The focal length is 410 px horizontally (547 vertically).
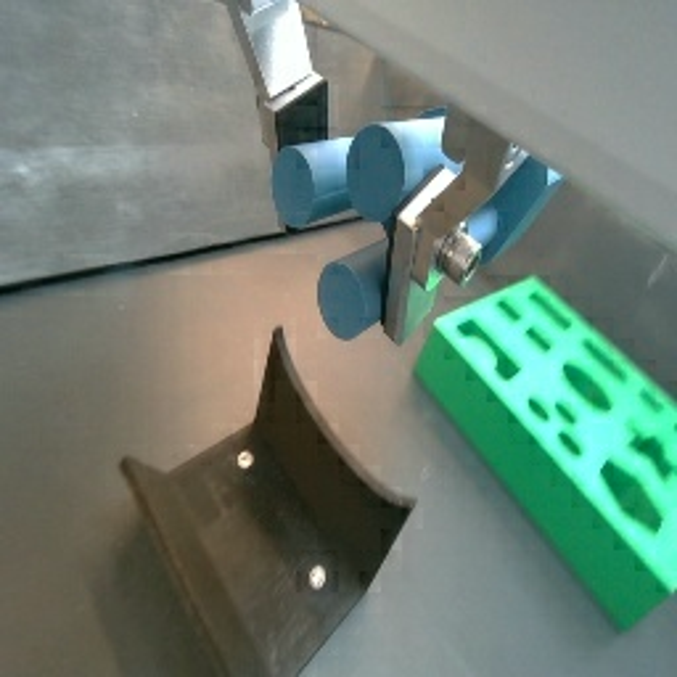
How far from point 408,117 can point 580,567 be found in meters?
0.525

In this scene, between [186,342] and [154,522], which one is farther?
[186,342]

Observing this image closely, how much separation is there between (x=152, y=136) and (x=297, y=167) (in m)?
0.321

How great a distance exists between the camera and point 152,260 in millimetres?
391

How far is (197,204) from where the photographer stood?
16.47 inches

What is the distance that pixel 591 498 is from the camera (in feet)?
1.028

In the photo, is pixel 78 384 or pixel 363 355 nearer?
pixel 78 384

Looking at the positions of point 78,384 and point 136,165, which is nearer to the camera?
point 78,384

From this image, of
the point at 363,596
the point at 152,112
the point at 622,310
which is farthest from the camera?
the point at 622,310

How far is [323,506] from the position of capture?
271 millimetres

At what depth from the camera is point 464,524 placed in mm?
324

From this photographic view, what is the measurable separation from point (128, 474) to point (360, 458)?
174 millimetres

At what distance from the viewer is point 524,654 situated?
27.5cm

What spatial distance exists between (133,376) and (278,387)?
116 mm

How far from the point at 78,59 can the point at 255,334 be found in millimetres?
237

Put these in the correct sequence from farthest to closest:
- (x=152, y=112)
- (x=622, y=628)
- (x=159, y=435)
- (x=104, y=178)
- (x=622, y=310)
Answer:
(x=622, y=310)
(x=152, y=112)
(x=104, y=178)
(x=622, y=628)
(x=159, y=435)

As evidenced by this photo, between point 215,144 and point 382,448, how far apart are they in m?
0.294

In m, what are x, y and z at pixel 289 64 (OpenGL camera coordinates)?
(-0.014, 0.072, -0.143)

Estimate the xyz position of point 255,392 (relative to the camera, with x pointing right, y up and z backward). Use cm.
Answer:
(-6.2, -3.3, -33.7)

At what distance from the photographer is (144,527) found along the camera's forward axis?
24.5cm

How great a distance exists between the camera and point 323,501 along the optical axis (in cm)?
27.0

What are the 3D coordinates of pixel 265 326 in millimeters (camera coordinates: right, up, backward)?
(-61, 8, -390)

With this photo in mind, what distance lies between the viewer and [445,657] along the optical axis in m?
0.257
